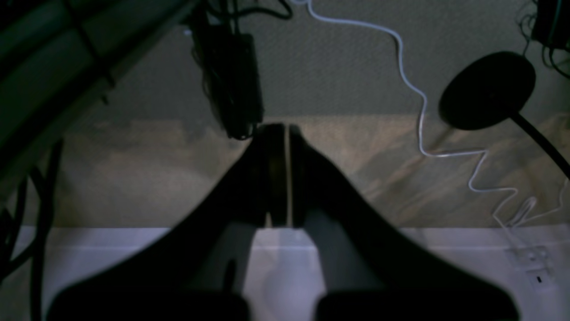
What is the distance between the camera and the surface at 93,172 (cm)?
71.8 cm
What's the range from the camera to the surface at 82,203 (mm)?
813 mm
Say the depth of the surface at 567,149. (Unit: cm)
66.3 cm
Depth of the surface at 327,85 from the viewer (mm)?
533 mm
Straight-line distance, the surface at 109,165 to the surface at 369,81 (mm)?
735 mm
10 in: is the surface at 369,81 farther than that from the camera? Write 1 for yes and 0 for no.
1
